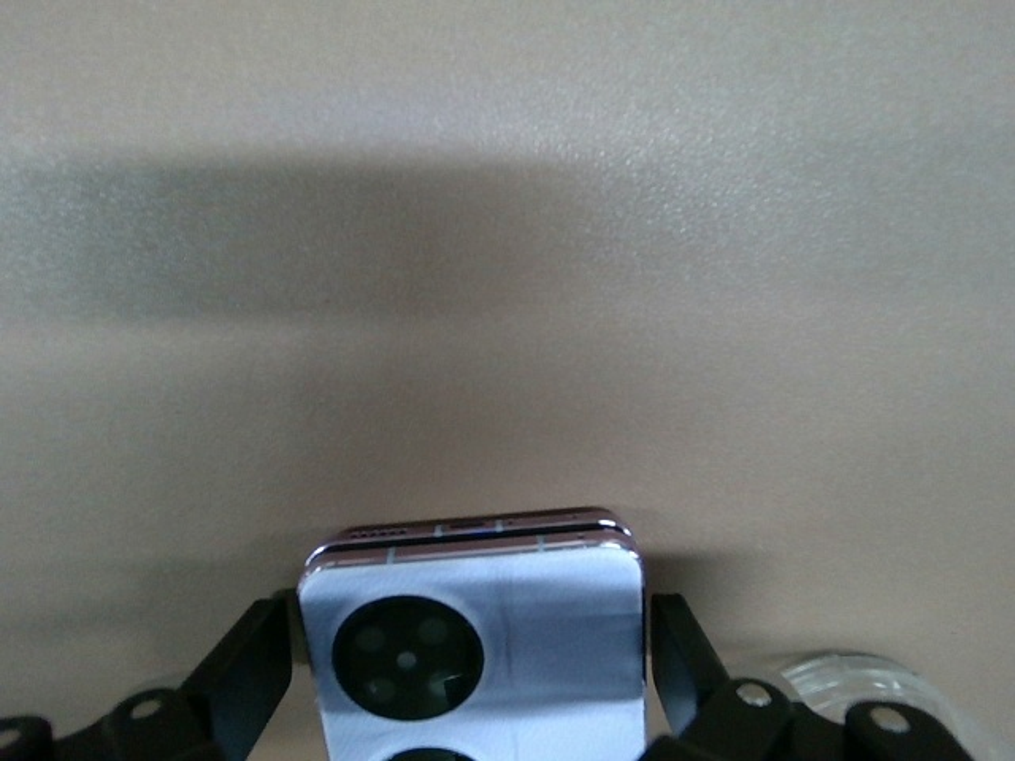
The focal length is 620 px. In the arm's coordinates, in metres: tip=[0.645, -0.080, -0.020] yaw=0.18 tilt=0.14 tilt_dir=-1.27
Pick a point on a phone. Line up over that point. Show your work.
Phone: pixel (470, 638)
Going straight down, the gripper lands at: (471, 606)
Gap right in the picture ≈ 0.001 m
Gap up in the picture ≈ 0.011 m (measured in the arm's xy plane; from this camera angle, the point appears below the landing spot)
Picture right, in the arm's axes = (cos(yaw), sin(yaw)) = (cos(0.18), sin(0.18)) = (0.984, 0.179)
Picture up, in the arm's axes = (-sin(yaw), cos(yaw)) = (-0.179, 0.984)
Move = gap right · picture right + gap up · picture up = 0.001 · (0.984, 0.179) + 0.011 · (-0.179, 0.984) = (-0.001, 0.011) m
Target = tip + move = (0.645, -0.080) + (-0.001, 0.011) = (0.644, -0.069) m
Length of the move = √((-0.001)² + 0.011²) = 0.011 m
Lined up already (within 0.02 m)? 0.011 < 0.02, so yes
